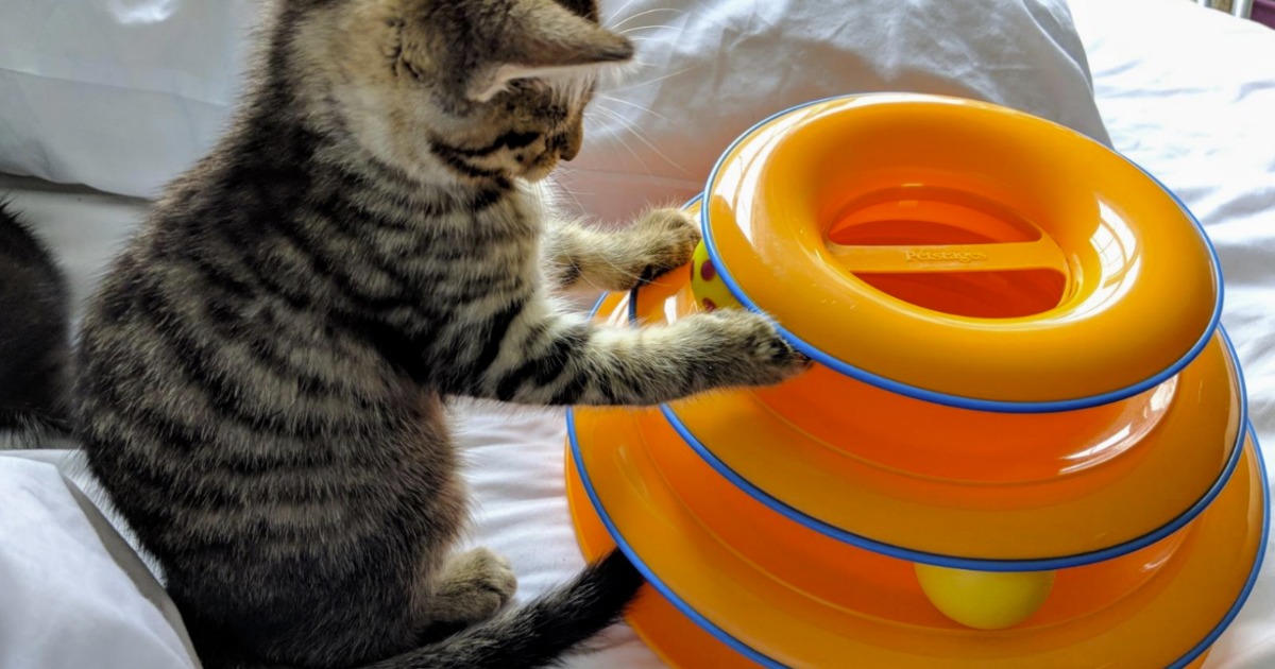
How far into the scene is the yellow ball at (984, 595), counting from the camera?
I'd say 16.7 inches.
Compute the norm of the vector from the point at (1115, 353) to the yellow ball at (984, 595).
Close to 3.3 inches.
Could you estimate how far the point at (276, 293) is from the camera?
Close to 17.3 inches.
